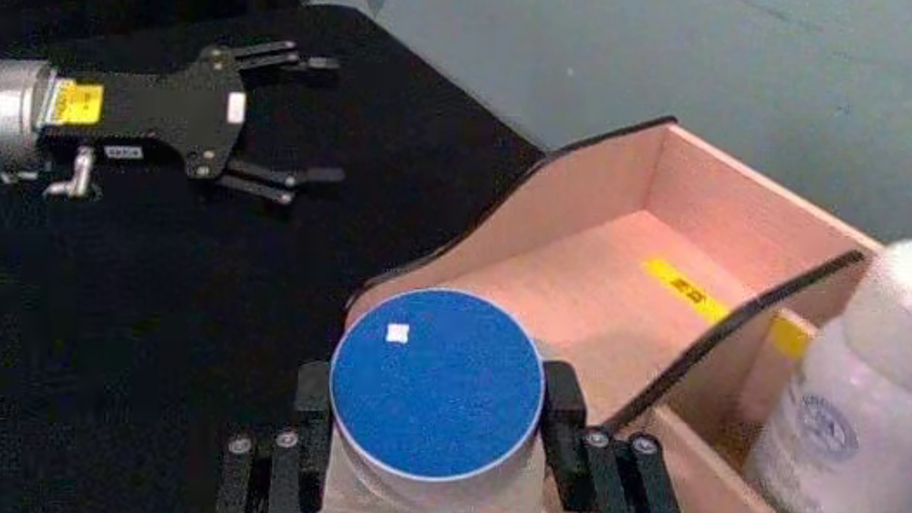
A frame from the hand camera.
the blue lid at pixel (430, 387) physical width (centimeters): 4.6
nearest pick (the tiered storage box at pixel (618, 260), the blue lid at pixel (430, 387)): blue lid
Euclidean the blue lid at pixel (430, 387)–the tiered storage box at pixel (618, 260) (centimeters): 22.0
